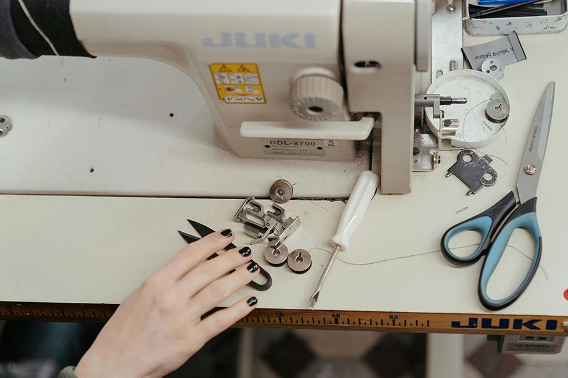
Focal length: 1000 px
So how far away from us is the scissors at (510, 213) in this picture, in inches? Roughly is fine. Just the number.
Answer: 36
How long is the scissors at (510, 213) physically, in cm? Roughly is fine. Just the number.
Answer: 21
